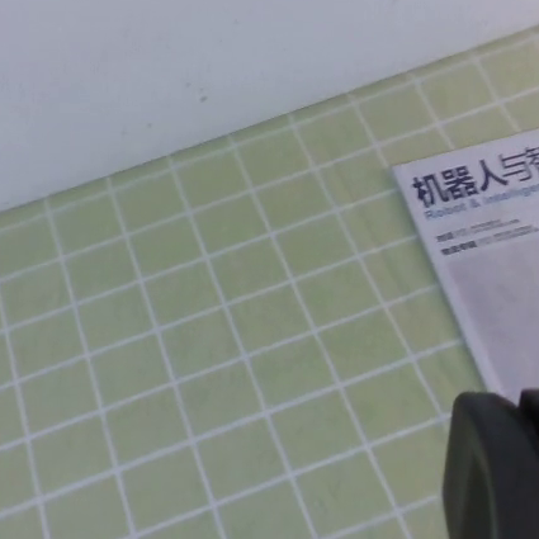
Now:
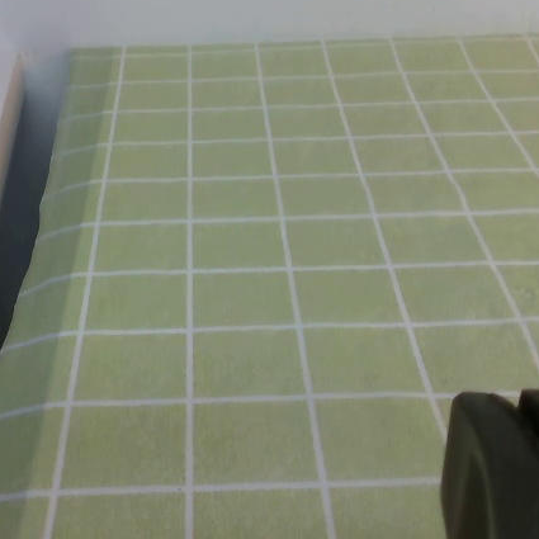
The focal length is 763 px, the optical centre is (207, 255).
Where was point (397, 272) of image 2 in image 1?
[224, 509]
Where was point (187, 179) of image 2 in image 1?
[26, 437]
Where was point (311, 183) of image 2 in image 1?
[135, 408]
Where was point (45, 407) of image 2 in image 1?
out of view
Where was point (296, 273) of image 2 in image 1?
[143, 538]
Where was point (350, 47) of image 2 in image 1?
[135, 181]
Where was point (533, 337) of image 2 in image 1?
out of view
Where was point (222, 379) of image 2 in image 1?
out of view
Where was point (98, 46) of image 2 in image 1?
out of view
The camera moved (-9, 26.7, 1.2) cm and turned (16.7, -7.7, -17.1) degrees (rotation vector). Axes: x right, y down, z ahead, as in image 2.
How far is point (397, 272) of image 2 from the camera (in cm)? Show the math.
In image 1: (224, 509)
Lens distortion: small
With the camera's turn undone = (224, 509) rotated by (-16.7, 7.7, 17.1) degrees = (212, 800)
Shift in y = 800 - 272 = 528 px
Pixels from centre = 800 - 255 = 545 px
Depth = (focal length · move down - pixels from centre · move ahead) / shift = (763 · 26.7 - 545 · 1.2) / 528 = (20372.1 - 654) / 528 = 19718.1 / 528 = 37.3 cm
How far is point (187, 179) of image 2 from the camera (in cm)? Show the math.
In image 1: (26, 437)
Lens distortion: small
With the camera's turn undone = (26, 437) rotated by (-16.7, 7.7, 17.1) degrees = (34, 630)
Shift in y = 630 - 179 = 451 px
Pixels from centre = 630 - 255 = 375 px
Depth = (focal length · move down - pixels from centre · move ahead) / shift = (763 · 26.7 - 375 · 1.2) / 451 = (20372.1 - 450) / 451 = 19922.1 / 451 = 44.2 cm
